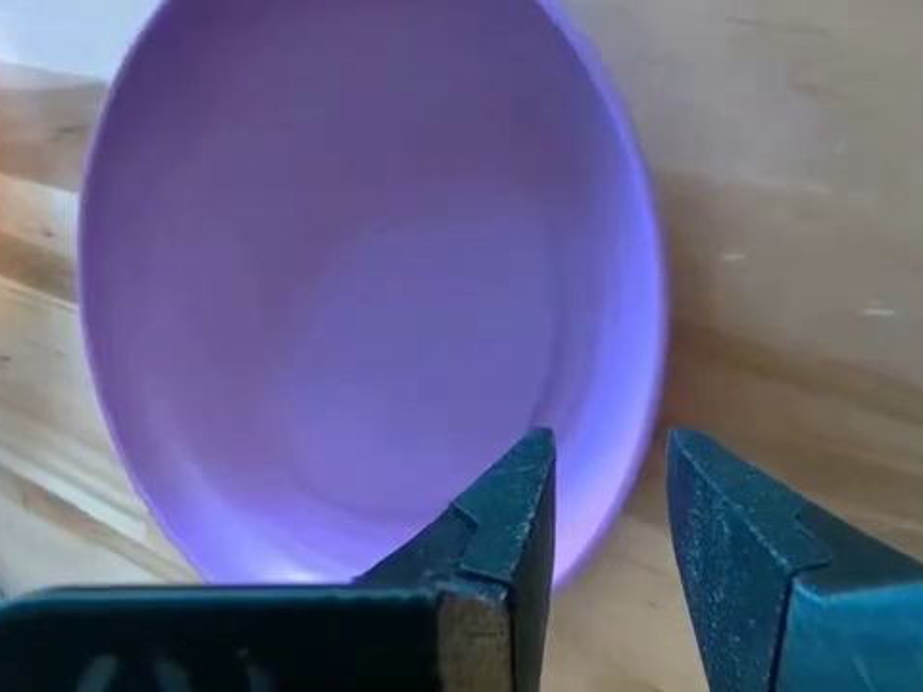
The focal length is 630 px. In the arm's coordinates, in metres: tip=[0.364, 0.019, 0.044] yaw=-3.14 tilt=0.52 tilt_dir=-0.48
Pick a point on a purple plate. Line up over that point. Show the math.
Purple plate: pixel (372, 262)
Going straight down, the gripper lands at: (689, 399)
Error right in the image ≈ -0.097 m
Error up in the image ≈ 0.034 m
Image right, in the arm's axes = (cos(yaw), sin(yaw)) = (cos(-3.14), sin(-3.14)) = (-1.000, -0.002)
Image up, in the arm's axes = (-sin(yaw), cos(yaw)) = (0.002, -1.000)
Move = error right × image right + error up × image up = -0.097 × (-1.000, -0.002) + 0.034 × (0.002, -1.000) = (0.097, -0.034) m
Target = tip + move = (0.364, 0.019) + (0.097, -0.034) = (0.461, -0.015) m
Distance to move = √(0.097² + (-0.034)²) = 0.103 m
Lined up before the move (within 0.02 m)? 0.103 ≥ 0.02, so no
